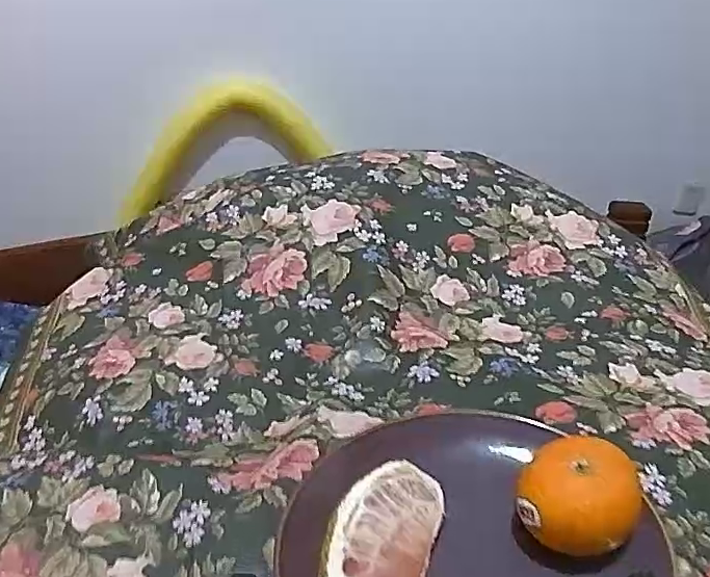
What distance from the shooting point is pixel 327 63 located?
1.41 m

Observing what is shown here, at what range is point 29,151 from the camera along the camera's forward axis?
137.9 cm

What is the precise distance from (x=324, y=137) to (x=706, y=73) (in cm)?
103.8

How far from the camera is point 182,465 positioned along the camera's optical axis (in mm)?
356

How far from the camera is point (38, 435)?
1.517ft

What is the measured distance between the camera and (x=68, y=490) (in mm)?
329

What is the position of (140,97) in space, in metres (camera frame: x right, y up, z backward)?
(-0.495, 0.453, -1.376)

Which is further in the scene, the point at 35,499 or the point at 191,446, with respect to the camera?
the point at 191,446

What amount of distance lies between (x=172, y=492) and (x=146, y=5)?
1.26 metres

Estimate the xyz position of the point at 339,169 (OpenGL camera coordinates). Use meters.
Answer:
(-0.019, 0.130, -0.692)

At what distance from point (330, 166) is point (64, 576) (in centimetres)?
52.5

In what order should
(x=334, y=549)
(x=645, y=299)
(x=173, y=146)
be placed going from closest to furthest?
(x=334, y=549)
(x=645, y=299)
(x=173, y=146)

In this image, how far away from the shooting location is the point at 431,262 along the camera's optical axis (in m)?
0.60

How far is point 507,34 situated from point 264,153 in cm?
63.1

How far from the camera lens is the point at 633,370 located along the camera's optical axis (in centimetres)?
45.4

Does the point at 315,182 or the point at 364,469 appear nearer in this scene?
the point at 364,469

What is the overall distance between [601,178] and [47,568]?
166.7 cm

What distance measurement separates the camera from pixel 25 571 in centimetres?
27.1

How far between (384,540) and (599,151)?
61.02 inches

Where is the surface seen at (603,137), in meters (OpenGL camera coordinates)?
(0.640, 0.425, -1.590)

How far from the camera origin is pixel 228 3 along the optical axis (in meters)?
1.31

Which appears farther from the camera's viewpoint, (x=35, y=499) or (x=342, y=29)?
(x=342, y=29)

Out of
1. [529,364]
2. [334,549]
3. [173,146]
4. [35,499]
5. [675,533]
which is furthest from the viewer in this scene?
[173,146]
